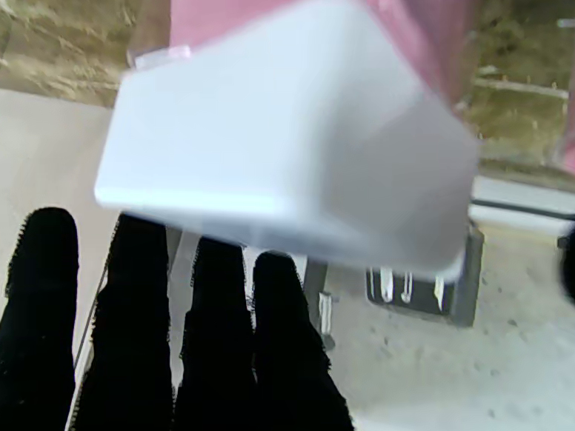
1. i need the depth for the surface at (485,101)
roughly 11.4 inches
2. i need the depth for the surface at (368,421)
roughly 14.9 inches
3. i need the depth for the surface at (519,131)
roughly 12.8 inches
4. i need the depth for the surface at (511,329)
roughly 16.1 inches
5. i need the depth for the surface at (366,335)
roughly 15.7 inches
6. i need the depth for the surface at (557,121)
roughly 12.0 inches
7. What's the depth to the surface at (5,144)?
roughly 17.9 inches
